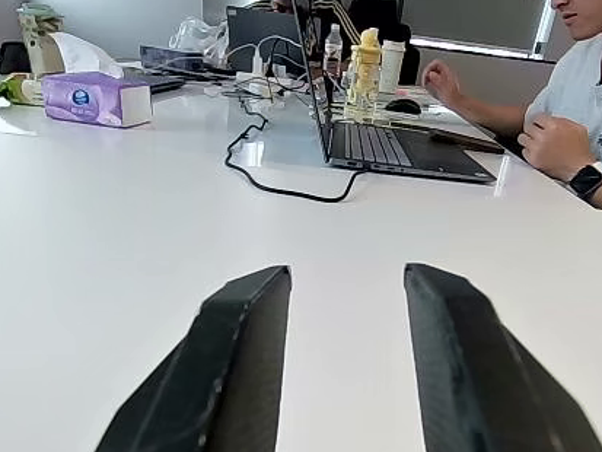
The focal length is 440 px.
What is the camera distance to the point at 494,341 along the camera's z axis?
0.205 ft

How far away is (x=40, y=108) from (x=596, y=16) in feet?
3.167

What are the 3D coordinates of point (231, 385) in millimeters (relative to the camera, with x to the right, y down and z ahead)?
(-10, 22, 62)

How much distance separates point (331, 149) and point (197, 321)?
63.3cm

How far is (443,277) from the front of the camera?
0.269 feet

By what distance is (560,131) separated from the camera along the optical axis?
2.344 feet

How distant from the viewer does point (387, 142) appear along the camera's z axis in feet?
2.702

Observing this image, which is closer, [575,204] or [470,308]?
[470,308]

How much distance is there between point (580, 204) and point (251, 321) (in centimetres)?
66.5

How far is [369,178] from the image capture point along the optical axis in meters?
0.611

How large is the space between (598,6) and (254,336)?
91.6cm

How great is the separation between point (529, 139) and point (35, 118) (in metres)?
0.826

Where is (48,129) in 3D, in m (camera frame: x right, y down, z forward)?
(-0.363, -0.140, 0.702)

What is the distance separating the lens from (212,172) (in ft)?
1.878

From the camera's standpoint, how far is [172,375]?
64mm

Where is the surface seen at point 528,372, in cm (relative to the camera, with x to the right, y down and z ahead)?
(3.2, 2.1, 5.9)

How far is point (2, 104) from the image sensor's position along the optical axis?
32.26 inches

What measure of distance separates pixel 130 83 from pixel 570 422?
79.1 centimetres

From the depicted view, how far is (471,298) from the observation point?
73 millimetres
